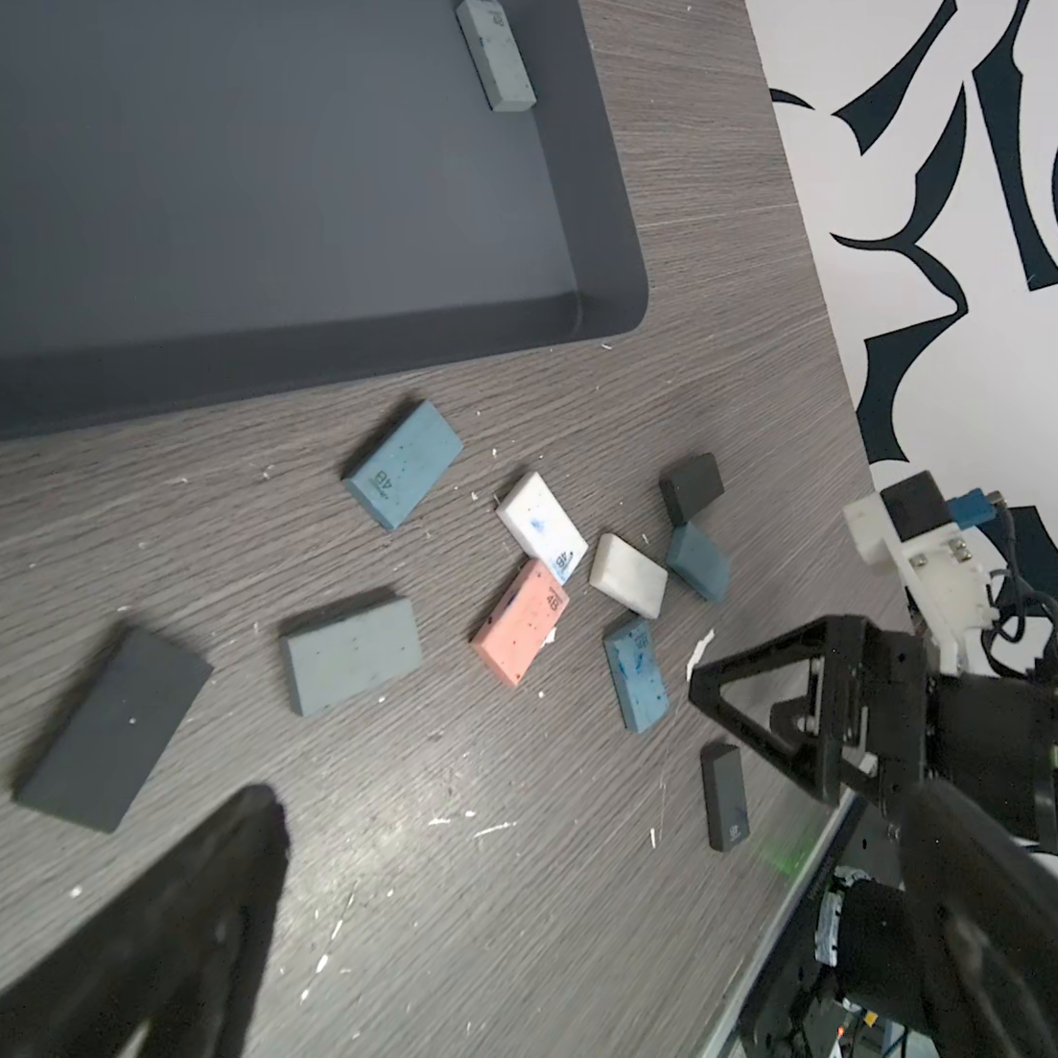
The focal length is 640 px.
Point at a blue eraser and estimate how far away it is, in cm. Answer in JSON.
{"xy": [420, 448], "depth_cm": 25.2}
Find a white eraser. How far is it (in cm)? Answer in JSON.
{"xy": [624, 572], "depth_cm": 32.6}
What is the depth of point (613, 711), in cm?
31.8
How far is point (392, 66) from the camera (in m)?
0.276
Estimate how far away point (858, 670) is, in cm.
25.0
